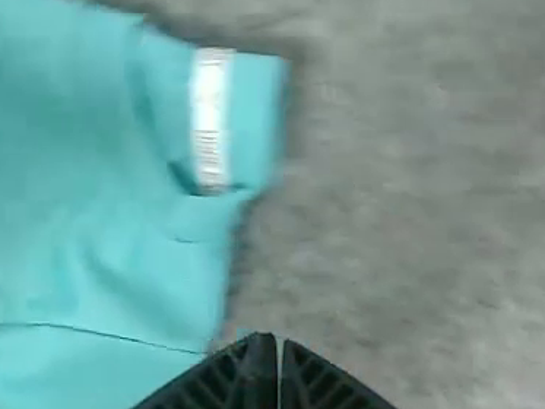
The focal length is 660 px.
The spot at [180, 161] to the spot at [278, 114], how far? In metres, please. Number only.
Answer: 0.045
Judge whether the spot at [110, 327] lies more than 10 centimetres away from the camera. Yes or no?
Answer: yes
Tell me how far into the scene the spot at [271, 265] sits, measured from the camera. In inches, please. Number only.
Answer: 10.6
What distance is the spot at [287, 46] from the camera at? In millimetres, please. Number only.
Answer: 261
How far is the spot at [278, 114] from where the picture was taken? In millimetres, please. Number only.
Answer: 263
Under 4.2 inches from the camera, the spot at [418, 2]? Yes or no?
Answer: no
